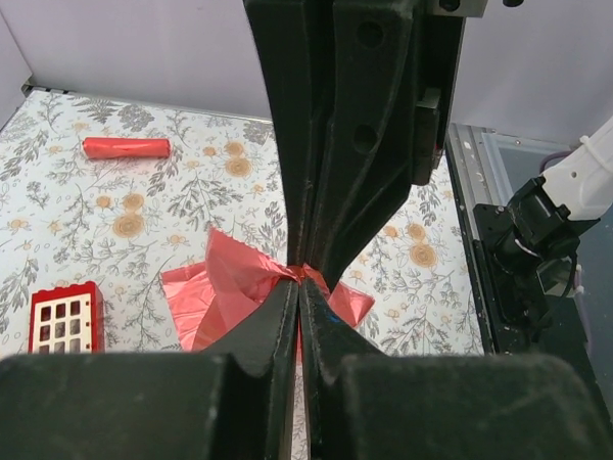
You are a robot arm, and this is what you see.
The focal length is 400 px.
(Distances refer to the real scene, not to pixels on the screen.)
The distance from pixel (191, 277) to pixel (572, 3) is 25.5 inches.
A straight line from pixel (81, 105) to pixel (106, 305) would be 14.7 inches long.
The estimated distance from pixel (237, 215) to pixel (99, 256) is 7.2 inches.
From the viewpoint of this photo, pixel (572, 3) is 22.4 inches away.
